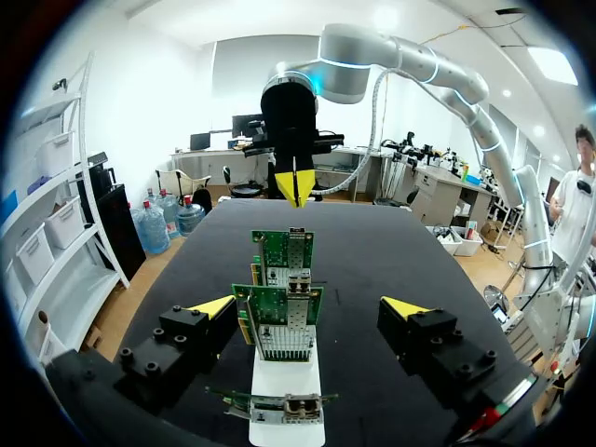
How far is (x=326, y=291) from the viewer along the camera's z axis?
0.33 m

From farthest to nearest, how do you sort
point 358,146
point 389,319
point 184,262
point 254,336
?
1. point 358,146
2. point 184,262
3. point 254,336
4. point 389,319

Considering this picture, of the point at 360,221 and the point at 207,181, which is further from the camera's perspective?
the point at 207,181

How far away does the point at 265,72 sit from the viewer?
7.030 feet

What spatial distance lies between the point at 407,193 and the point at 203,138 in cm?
268.5

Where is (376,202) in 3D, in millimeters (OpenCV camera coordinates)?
(638, -233, 1716)

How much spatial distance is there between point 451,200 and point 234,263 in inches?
82.70

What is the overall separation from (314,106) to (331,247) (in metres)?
0.30

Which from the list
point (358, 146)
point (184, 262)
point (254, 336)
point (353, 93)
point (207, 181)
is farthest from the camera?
point (358, 146)

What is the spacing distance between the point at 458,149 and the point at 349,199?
6.709 feet

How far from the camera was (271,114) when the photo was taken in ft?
0.71

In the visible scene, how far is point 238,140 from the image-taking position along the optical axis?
232.1 centimetres

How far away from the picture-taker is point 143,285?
1070 millimetres

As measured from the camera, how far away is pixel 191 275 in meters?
0.32

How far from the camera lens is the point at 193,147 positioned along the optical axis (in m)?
2.15

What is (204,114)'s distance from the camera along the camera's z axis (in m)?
2.40

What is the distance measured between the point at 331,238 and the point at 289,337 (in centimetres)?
33.2

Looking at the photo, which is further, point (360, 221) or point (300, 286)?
point (360, 221)

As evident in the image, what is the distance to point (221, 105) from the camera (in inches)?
93.23

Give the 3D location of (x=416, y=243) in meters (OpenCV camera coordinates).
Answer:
(0.296, 0.042, 0.471)

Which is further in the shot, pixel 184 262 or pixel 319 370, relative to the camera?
pixel 184 262

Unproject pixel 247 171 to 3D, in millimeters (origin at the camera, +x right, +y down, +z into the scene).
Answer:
(-946, -883, 2902)

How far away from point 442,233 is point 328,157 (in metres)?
1.85
